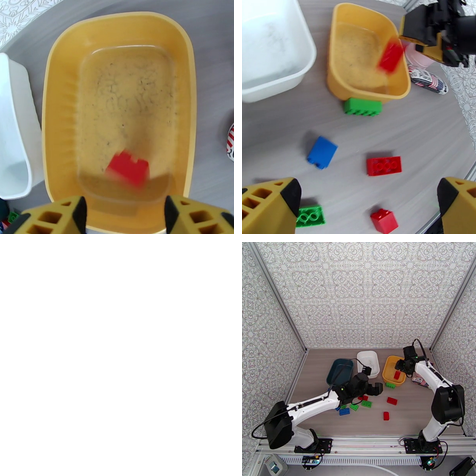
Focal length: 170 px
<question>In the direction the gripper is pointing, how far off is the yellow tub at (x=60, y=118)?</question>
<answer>12.2 cm</answer>
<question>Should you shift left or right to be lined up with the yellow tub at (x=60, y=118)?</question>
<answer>left</answer>
